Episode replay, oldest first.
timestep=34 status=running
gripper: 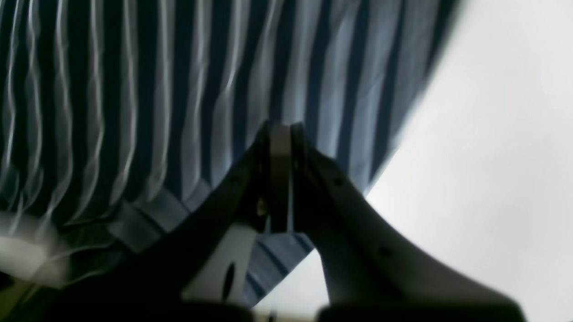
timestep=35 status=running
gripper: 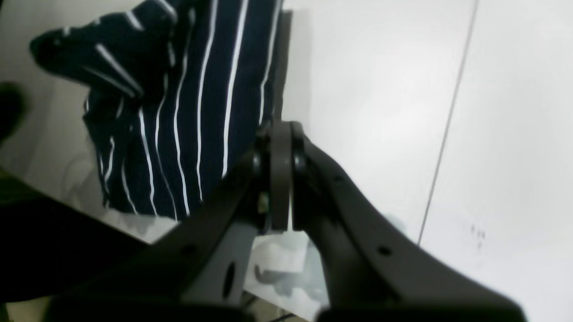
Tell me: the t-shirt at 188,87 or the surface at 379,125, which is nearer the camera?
the surface at 379,125
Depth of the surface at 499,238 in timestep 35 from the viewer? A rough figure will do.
about 17 centimetres
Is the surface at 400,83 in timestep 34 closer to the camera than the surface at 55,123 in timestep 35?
yes
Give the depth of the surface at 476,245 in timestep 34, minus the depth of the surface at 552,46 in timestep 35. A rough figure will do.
4 centimetres
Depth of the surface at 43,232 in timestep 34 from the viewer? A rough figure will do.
about 20 centimetres
